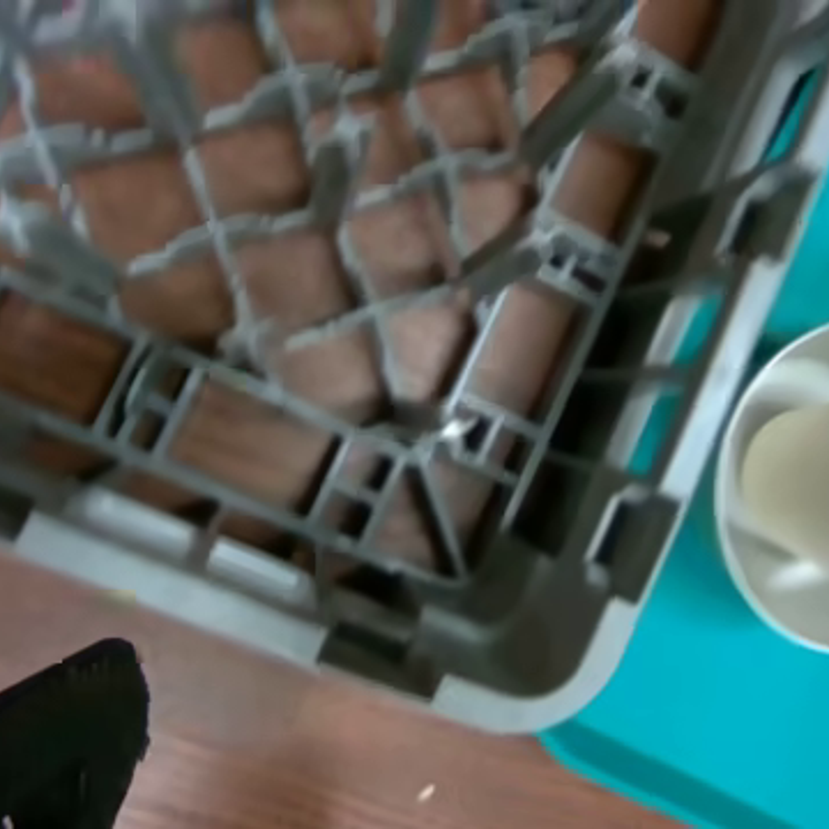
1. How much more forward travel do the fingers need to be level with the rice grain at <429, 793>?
4.7 inches from the fingertips.
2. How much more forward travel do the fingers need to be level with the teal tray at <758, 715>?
6.1 inches from the fingertips.
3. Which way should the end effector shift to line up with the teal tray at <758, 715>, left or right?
Right.
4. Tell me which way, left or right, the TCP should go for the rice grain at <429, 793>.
left
